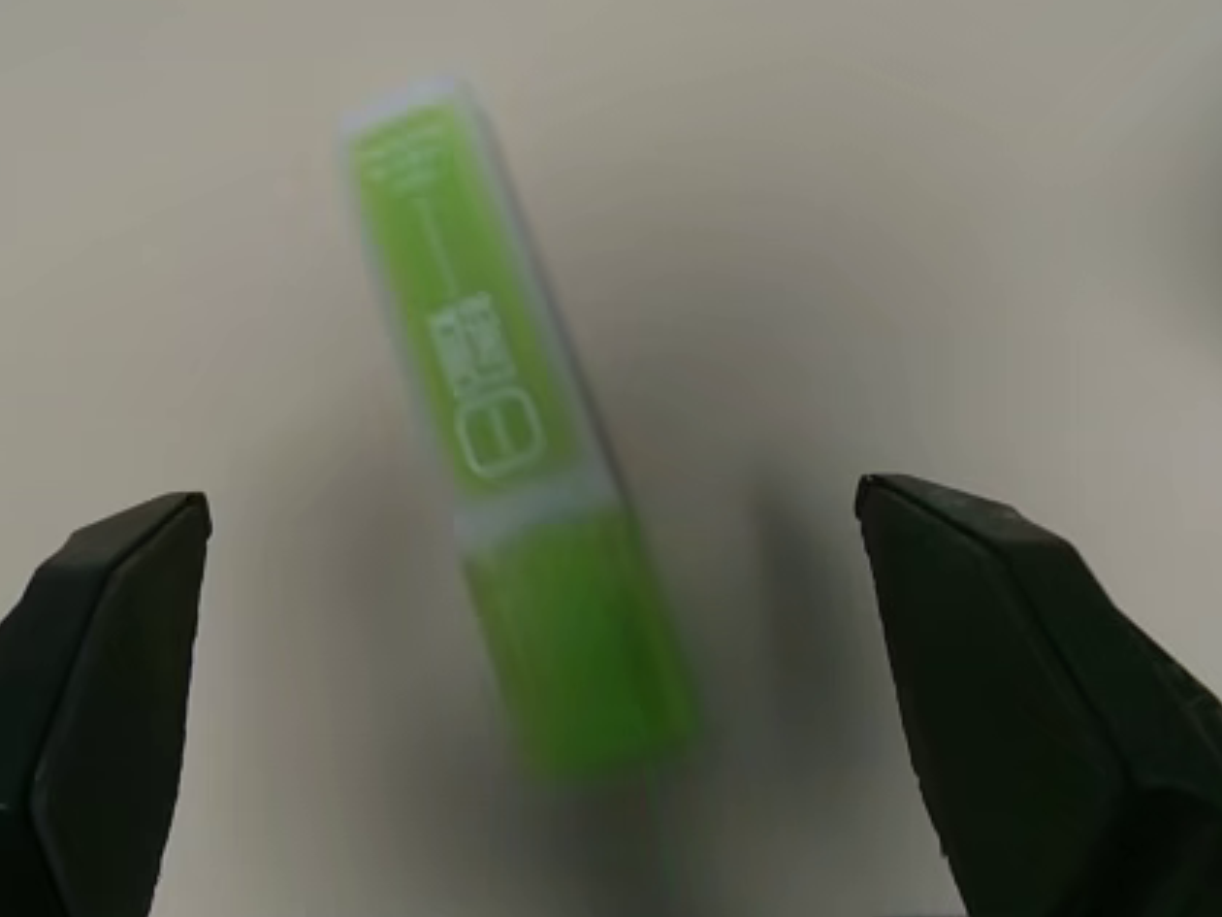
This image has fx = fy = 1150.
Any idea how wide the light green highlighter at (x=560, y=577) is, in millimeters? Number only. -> 24
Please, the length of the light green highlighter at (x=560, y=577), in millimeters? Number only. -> 114
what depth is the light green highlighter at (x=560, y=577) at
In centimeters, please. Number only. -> 17.0
